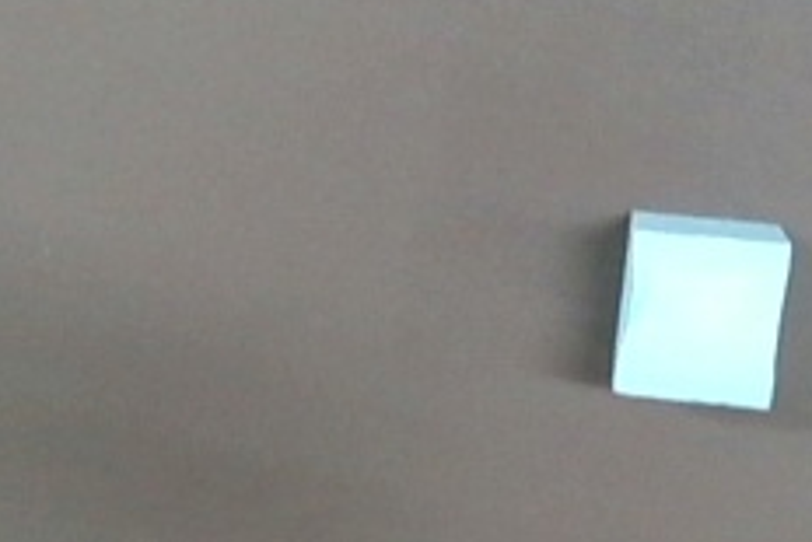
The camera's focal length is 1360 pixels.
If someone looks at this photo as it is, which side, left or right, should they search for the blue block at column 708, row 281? right
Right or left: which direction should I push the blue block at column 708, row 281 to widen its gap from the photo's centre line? right
